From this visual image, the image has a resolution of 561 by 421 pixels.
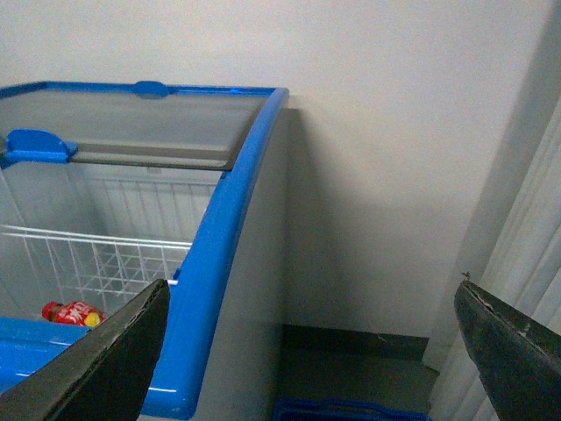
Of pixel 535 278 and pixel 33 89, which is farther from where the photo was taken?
pixel 33 89

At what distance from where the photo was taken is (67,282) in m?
0.727

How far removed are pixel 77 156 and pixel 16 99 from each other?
38.6cm

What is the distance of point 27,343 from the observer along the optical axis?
0.232 m

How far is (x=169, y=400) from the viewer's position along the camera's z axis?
0.194 meters

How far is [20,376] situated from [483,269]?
836 millimetres

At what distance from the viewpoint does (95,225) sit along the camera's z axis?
2.698ft

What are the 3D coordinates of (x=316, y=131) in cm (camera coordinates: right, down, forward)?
(7.4, -17.5, 73.0)

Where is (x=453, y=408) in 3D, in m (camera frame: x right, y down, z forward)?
(0.384, 0.430, 0.767)

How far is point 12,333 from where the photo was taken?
0.239 metres

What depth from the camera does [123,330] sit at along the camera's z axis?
0.076m

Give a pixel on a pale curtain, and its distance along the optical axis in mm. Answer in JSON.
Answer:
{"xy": [525, 288], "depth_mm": 562}

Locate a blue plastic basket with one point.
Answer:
(332, 410)

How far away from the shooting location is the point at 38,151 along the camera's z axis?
1.491 feet

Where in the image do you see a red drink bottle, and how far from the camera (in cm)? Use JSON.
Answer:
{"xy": [70, 311], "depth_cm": 62.3}

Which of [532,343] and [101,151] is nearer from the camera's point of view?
[532,343]

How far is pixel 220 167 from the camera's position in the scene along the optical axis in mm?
408

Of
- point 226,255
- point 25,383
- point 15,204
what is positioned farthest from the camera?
point 15,204

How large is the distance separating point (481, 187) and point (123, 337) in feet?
2.681

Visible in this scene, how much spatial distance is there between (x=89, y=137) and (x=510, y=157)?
2.429 ft
